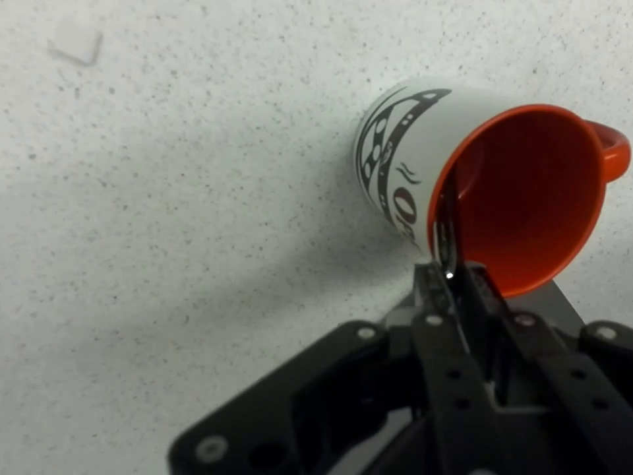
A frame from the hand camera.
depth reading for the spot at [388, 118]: 9.2 inches
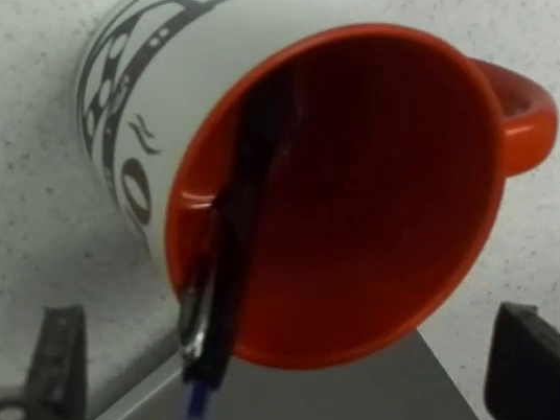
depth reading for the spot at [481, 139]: 7.3 inches
